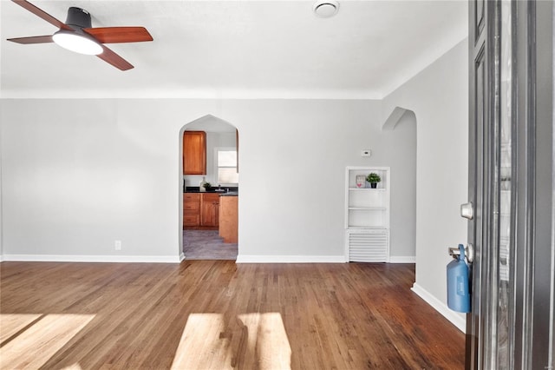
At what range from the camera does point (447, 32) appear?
96.5 inches

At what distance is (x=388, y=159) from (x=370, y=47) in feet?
6.17

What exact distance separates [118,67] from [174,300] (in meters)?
2.35

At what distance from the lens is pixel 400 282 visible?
3.39 meters

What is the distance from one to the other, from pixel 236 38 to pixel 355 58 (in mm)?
1283

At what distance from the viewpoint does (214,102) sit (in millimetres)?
4160

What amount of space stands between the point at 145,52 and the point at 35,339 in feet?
8.86

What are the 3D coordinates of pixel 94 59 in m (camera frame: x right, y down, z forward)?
(-2.02, -1.38, 3.08)

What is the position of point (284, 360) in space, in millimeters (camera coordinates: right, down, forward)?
(44, 1191, 1897)

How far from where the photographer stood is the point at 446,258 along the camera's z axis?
264 cm

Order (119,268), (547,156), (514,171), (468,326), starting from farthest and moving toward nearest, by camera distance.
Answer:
(119,268)
(468,326)
(514,171)
(547,156)

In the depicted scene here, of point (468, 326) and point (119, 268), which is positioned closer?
point (468, 326)

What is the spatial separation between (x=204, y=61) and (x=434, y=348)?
11.1 ft

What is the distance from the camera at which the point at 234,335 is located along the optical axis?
2.19m

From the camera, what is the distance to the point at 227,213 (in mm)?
5078

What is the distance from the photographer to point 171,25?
7.73 ft

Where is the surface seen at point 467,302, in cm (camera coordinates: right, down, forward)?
(64, 39, 94)

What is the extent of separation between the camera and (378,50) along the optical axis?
2.81 metres

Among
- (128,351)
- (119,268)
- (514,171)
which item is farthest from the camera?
(119,268)

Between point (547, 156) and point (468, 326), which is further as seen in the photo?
point (468, 326)

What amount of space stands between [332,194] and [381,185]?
2.56ft

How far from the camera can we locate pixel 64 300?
2.86m

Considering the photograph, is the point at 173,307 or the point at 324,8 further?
the point at 173,307
